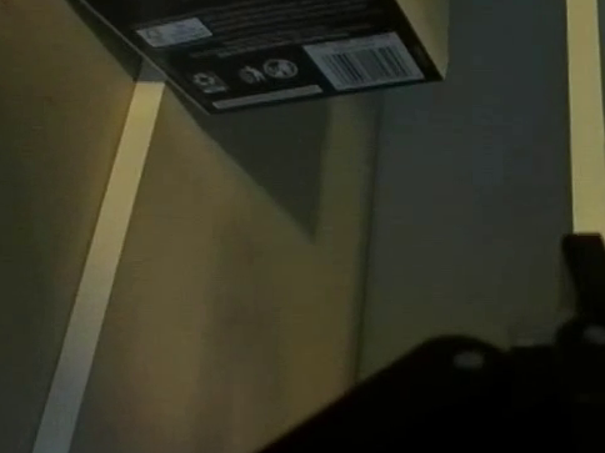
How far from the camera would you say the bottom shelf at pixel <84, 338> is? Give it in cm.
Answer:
Approx. 34.7 centimeters
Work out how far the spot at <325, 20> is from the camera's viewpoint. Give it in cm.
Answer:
Approx. 34.7 centimeters
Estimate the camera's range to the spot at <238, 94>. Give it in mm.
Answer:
Approx. 403 millimeters
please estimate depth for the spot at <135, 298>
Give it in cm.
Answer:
Approx. 37.4 centimeters
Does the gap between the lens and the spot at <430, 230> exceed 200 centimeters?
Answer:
No
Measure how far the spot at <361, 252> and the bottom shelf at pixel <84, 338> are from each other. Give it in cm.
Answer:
Approx. 43.0 centimeters
